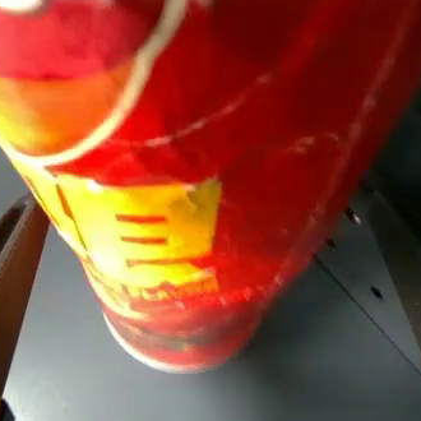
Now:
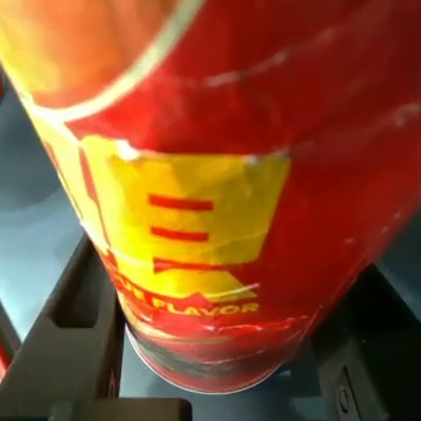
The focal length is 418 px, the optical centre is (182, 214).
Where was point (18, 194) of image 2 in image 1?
out of view
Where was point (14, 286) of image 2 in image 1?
out of view
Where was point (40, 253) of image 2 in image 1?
out of view
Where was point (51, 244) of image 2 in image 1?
out of view
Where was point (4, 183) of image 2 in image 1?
out of view
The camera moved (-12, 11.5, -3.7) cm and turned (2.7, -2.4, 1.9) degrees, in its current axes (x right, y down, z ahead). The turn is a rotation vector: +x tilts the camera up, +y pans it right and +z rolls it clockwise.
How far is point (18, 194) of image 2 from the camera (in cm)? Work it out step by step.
Same point in image 1: out of view, so can't triangulate
Depth ≈ 20.0 cm
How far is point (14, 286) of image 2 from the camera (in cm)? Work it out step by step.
Same point in image 1: out of view, so can't triangulate
Depth ≈ 17.8 cm
